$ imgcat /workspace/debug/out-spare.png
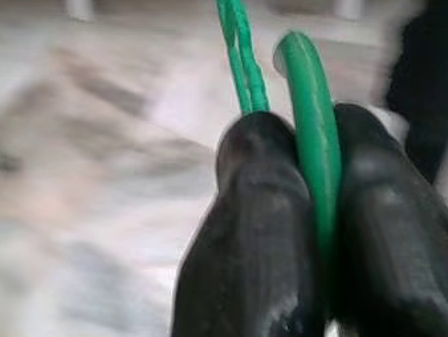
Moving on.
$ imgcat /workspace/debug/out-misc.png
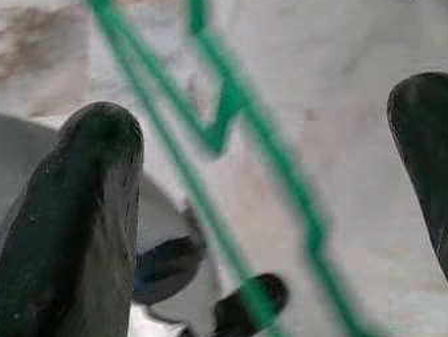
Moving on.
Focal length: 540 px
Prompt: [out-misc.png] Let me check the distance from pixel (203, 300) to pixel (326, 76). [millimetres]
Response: The real-world distance between pixel (203, 300) and pixel (326, 76) is approximately 488 millimeters.

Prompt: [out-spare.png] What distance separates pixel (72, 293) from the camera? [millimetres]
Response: The estimated depth of pixel (72, 293) from the camera is 892 millimeters.

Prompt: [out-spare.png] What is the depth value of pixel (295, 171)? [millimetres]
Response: Looking through the camera, pixel (295, 171) is about 72 millimeters away.

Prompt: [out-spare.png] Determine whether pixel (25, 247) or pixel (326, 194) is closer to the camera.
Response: Comparing pixel (25, 247) with pixel (326, 194), the nearer to the camera is pixel (326, 194).

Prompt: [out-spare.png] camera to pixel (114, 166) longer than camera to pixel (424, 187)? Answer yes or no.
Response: Yes.

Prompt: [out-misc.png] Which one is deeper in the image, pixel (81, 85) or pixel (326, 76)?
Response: When pixel (326, 76) and pixel (81, 85) are compared by camera distance, the farther is pixel (81, 85).

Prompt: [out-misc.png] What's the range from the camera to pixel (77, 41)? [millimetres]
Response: Seen from the camera, pixel (77, 41) lies at a depth of 1116 millimeters.

